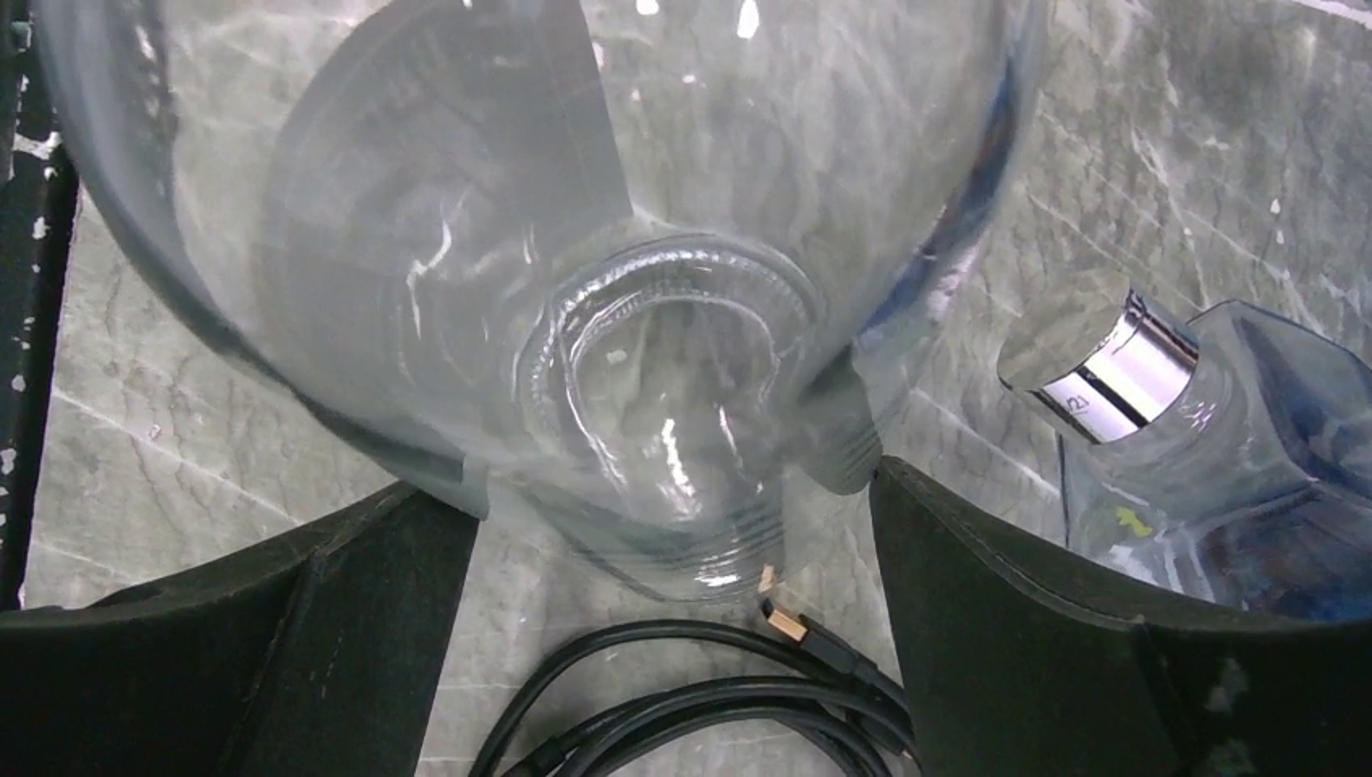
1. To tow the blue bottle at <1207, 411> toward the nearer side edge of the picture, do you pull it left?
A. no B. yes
A
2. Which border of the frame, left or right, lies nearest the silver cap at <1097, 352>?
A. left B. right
B
